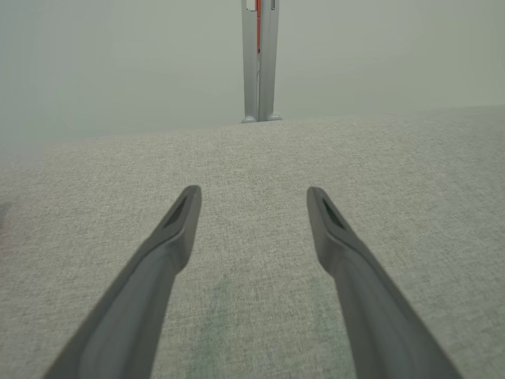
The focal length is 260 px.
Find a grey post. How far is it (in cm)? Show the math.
Pixel: (259, 58)
Opposite edges: (243, 61), (276, 60)
Size in the image = sqrt((276 - 243)^2 + (61 - 60)^2) = 33 px
Actual size ≈ 7.6 cm
Depth = focal length * actual size / size in the image = 260 * 7.6 / 33 = 59.9 cm
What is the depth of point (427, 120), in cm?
31.7
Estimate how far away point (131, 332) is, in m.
0.057
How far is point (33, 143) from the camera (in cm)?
57.4
